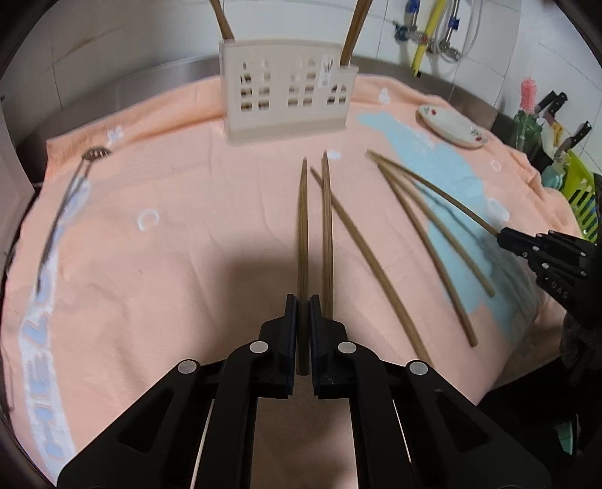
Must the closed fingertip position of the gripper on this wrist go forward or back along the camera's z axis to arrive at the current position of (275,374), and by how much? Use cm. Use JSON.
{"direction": "back", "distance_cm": 6.4}

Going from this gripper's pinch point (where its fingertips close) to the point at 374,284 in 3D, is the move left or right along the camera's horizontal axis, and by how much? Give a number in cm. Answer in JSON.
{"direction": "right", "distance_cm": 5.7}

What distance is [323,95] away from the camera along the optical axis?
0.28 meters

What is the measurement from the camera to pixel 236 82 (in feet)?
0.71

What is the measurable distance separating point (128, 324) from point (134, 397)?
0.182ft

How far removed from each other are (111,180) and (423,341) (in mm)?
381

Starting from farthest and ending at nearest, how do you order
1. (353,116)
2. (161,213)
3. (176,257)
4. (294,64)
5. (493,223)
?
(353,116) > (493,223) > (294,64) > (161,213) > (176,257)

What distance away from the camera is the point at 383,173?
272 millimetres

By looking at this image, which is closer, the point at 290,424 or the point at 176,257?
the point at 290,424

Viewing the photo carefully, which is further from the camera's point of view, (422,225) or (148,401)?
(422,225)

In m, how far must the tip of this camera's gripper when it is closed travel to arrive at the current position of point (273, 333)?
0.04

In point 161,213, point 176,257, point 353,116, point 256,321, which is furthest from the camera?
point 353,116

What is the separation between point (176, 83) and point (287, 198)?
0.30 meters

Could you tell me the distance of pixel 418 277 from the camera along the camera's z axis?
0.18m

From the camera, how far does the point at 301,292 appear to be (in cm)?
16.3

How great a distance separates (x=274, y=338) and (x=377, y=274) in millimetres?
120

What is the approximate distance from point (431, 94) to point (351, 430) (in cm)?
72.7

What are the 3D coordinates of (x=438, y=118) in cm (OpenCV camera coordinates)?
(34.4, -31.8, 45.3)

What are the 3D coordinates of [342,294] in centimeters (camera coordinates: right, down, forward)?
(2.9, 3.8, 16.8)

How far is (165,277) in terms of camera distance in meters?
0.16

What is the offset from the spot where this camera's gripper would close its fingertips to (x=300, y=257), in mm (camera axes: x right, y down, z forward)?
(-2, -24, 54)

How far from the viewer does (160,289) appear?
0.15 metres

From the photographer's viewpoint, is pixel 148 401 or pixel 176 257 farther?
pixel 176 257

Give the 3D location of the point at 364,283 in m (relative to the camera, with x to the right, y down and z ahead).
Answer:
(0.047, 0.032, 0.175)

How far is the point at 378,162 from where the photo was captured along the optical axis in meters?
0.28

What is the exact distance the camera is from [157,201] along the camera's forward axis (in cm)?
20.4

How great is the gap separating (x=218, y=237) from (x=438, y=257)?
0.20 meters
